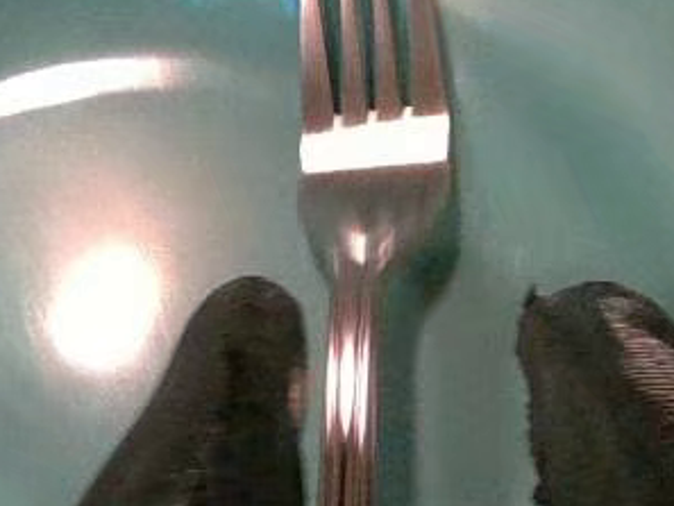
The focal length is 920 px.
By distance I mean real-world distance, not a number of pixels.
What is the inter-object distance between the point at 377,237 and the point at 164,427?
0.066 meters

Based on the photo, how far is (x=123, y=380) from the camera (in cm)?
13.0

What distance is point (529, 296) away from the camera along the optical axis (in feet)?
0.436

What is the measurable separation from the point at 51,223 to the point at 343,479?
6.1cm

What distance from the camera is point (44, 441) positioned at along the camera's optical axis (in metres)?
0.126

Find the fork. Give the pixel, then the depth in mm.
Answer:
[357, 205], 139 mm

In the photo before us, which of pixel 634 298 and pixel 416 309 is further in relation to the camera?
pixel 416 309

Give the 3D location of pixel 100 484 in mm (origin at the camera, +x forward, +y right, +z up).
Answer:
(72, -19, -18)

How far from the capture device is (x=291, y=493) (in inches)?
3.32

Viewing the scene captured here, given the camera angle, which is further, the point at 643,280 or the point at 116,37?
the point at 116,37

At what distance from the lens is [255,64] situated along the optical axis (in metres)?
0.149

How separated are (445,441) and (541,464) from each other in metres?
0.022

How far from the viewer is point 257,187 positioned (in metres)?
0.141

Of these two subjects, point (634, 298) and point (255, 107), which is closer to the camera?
point (634, 298)

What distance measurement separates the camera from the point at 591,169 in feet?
0.438

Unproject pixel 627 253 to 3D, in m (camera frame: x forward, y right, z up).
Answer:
(0.129, 0.041, 0.000)

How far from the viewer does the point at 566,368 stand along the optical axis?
3.45 inches

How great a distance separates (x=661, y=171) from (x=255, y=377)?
0.074 metres
